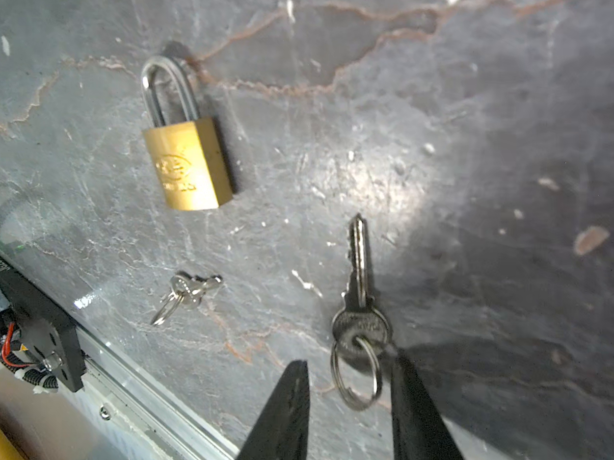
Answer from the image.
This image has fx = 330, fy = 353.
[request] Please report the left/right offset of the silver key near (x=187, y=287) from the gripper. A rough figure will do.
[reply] Should be 0.06 metres to the left.
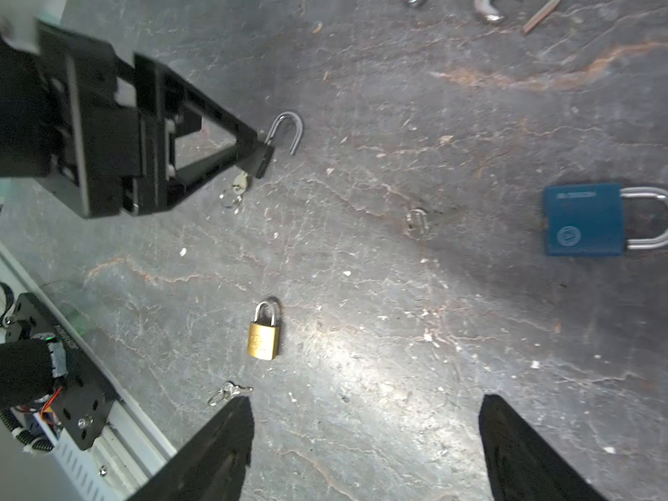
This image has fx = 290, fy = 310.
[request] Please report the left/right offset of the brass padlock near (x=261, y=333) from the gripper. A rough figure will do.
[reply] Should be 0.08 metres to the left.
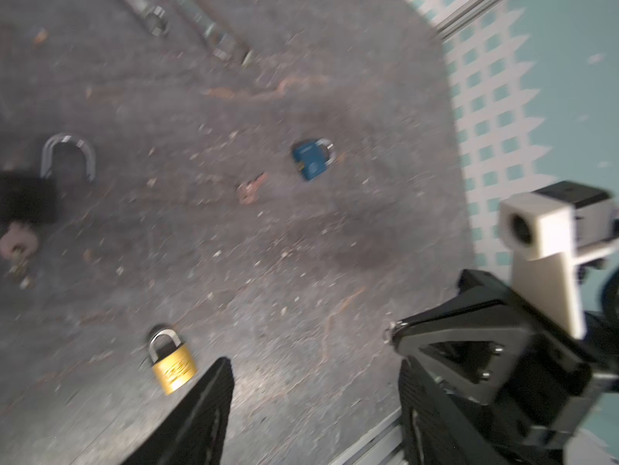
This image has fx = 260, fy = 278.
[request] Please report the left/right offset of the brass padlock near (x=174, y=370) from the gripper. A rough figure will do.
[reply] Should be 0.10 metres to the left.
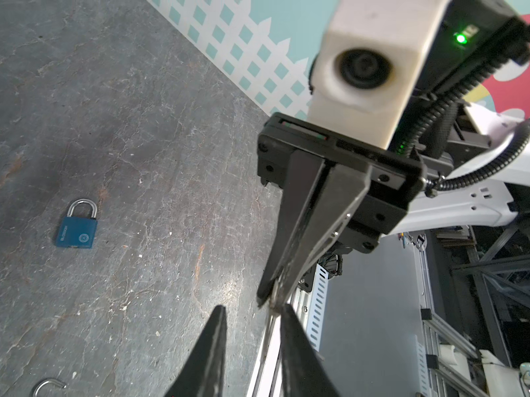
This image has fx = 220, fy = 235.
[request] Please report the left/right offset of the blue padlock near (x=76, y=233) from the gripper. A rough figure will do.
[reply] Should be 0.22 metres to the left.
